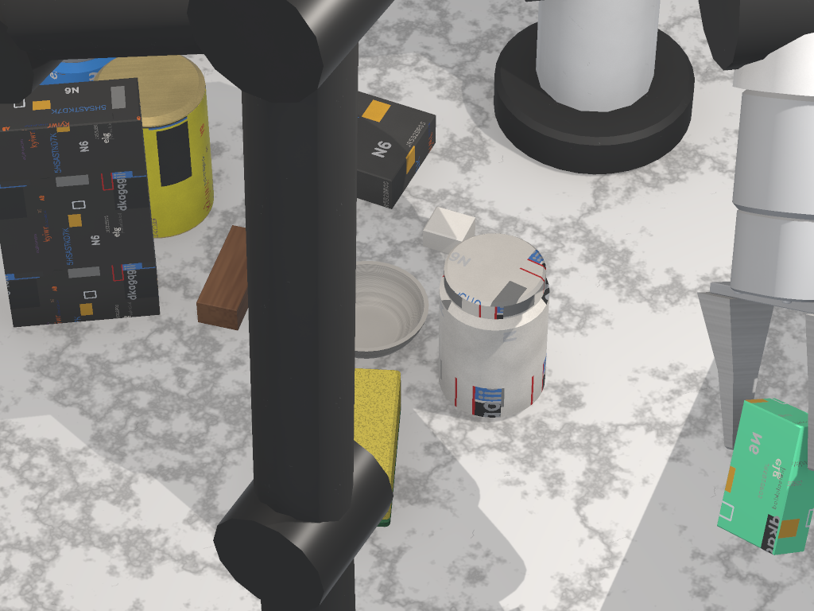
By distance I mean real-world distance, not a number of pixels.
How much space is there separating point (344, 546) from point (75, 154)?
384mm

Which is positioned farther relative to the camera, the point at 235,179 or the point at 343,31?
the point at 235,179

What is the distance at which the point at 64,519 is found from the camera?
5.443ft

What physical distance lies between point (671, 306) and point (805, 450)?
36.0 cm

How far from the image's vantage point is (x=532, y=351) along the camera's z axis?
1675mm

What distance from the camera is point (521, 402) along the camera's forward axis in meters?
1.704

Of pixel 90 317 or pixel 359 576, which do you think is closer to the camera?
pixel 359 576

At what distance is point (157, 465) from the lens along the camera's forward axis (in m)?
1.688

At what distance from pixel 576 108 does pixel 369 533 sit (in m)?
0.522

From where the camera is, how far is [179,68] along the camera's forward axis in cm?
177.5

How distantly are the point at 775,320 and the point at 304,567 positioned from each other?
502 mm

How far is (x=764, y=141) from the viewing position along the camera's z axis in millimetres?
1405

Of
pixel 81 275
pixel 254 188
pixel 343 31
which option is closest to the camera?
pixel 343 31

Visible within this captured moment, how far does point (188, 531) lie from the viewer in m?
1.652

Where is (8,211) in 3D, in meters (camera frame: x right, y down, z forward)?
(-0.248, -0.058, 1.691)

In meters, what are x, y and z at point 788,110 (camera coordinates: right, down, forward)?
(0.196, -0.100, 1.396)

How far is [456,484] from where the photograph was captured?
1.677 meters
